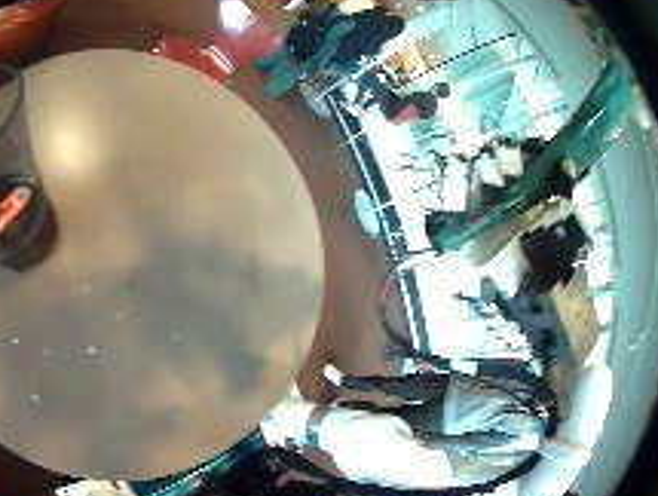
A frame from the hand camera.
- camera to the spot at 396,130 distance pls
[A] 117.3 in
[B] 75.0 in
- A
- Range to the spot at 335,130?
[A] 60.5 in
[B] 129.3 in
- B
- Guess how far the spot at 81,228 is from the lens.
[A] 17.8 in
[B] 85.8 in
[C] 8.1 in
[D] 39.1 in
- C
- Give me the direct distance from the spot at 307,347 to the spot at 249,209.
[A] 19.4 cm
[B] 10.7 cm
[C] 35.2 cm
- C
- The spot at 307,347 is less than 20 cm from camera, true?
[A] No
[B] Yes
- A
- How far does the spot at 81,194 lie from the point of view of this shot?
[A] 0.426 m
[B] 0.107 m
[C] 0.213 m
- C
